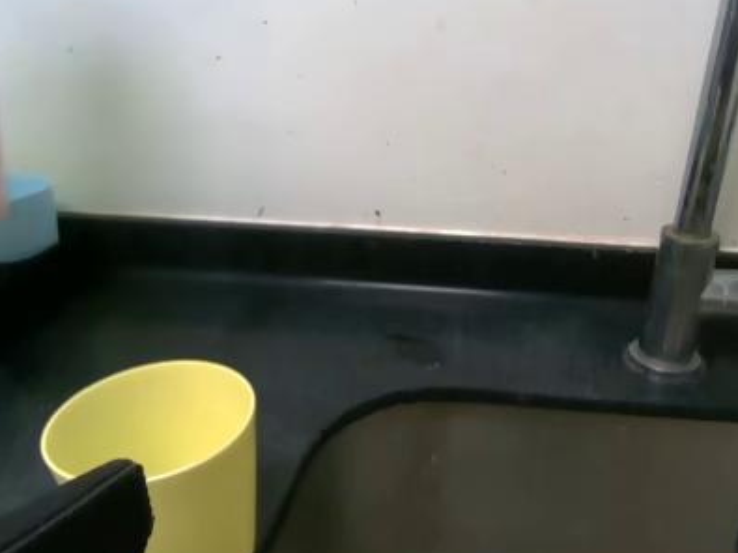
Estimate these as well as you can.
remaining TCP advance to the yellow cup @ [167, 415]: 0.143 m
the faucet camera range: 0.406 m
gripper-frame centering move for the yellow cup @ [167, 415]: left by 0.129 m, down by 0.107 m
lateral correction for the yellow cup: left
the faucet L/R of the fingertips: right
